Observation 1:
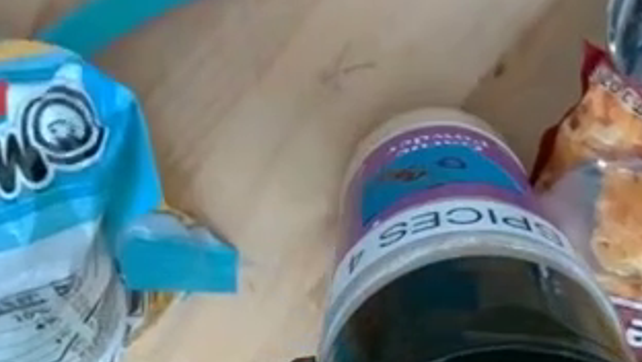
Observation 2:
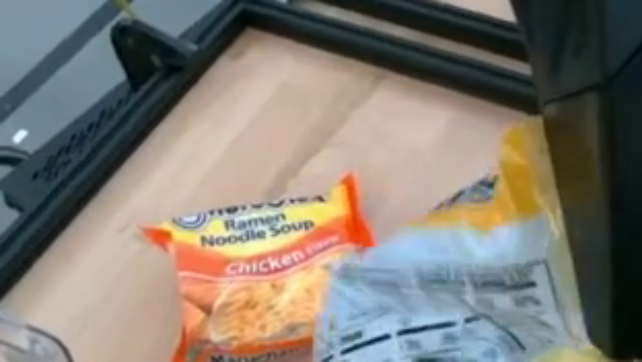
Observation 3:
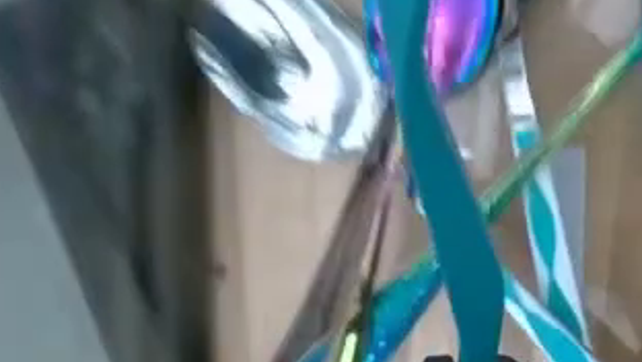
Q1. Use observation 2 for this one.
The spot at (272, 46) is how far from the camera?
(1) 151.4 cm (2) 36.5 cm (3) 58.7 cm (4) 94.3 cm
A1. 3

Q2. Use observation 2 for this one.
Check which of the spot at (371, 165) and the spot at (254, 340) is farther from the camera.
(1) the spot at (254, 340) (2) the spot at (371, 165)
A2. 2

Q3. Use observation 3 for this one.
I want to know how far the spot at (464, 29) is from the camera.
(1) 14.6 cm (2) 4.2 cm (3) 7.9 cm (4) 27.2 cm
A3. 1

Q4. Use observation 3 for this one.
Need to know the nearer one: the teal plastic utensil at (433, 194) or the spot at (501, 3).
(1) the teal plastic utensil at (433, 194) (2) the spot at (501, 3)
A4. 1

